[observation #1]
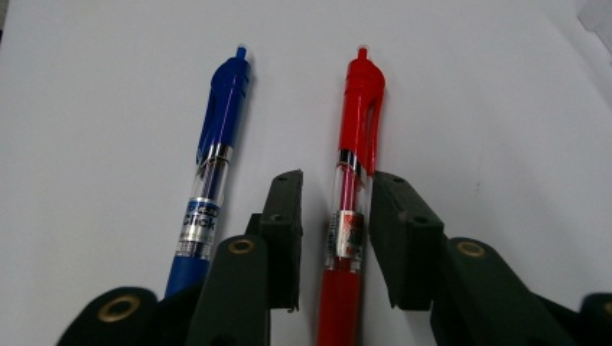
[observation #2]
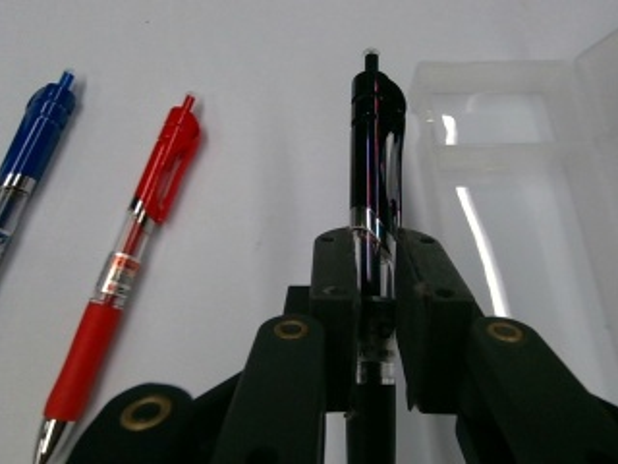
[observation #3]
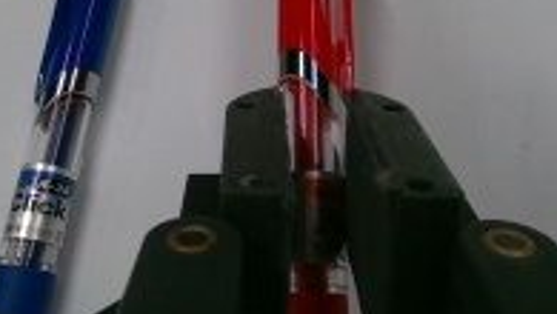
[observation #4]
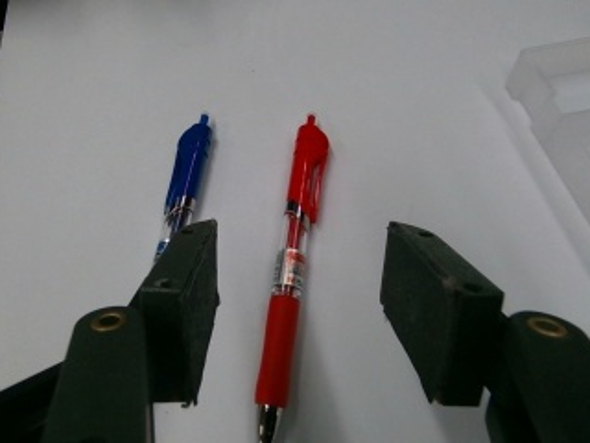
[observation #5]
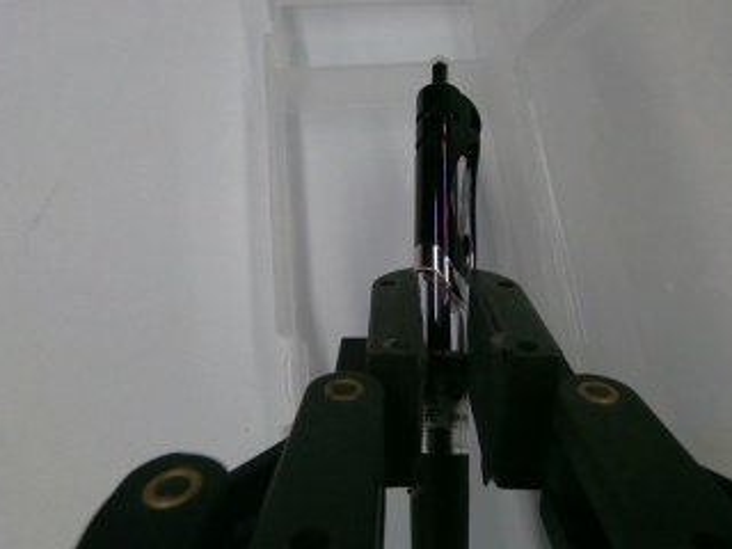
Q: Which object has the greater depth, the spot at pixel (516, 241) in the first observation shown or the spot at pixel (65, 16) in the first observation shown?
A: The spot at pixel (65, 16) in the first observation shown is the more distant one.
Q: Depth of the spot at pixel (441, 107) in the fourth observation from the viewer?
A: 20.7 cm from the camera.
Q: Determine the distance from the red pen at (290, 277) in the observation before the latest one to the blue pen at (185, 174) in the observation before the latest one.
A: Around 7.1 cm, point to point.
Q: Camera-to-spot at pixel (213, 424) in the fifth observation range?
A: 13.4 cm, roughly.
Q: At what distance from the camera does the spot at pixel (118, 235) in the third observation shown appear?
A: Maybe 13.1 cm.
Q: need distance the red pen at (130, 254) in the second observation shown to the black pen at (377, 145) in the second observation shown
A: Around 10.4 cm, point to point.
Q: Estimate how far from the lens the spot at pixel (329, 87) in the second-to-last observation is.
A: Its depth is about 21.9 cm.
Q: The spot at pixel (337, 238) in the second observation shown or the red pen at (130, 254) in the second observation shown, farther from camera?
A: The red pen at (130, 254) in the second observation shown lies farther out.
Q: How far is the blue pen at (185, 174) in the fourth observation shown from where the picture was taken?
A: The camera is 18.3 cm from the blue pen at (185, 174) in the fourth observation shown.
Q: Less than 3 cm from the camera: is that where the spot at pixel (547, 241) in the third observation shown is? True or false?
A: false
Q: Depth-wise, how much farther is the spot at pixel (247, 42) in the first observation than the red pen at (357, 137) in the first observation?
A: 3.9 cm more distance.
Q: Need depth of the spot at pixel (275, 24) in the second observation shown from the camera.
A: I'd estimate 21.0 cm.
